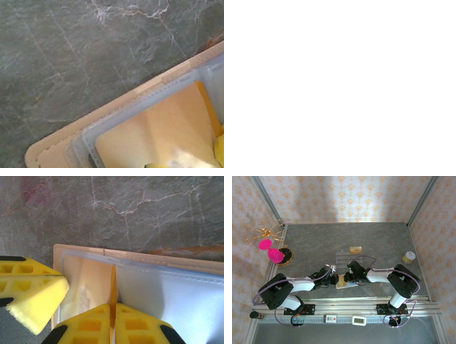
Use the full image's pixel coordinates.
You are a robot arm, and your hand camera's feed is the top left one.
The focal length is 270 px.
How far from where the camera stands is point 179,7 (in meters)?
0.121

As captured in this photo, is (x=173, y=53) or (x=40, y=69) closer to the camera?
(x=40, y=69)

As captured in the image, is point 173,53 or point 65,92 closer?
point 65,92

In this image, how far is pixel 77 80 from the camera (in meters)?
0.099

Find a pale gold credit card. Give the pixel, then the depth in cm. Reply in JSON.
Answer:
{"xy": [156, 134], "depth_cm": 10.6}

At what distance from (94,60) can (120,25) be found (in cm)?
1.8

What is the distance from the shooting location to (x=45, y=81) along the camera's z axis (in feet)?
0.310

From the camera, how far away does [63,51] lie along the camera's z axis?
0.320 ft

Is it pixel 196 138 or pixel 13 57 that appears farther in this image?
pixel 196 138

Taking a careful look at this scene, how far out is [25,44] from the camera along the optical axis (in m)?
0.093

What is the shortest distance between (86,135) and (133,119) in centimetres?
1.9

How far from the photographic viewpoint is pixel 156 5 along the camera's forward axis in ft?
0.380

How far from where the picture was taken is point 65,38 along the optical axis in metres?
0.098

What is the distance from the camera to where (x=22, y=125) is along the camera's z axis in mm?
90

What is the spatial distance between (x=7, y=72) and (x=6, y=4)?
2.2cm

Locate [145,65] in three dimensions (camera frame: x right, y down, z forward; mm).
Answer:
(14, -8, 111)

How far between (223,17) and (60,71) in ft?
0.289

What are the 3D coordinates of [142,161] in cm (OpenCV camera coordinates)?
(1.2, 2.9, 10.3)
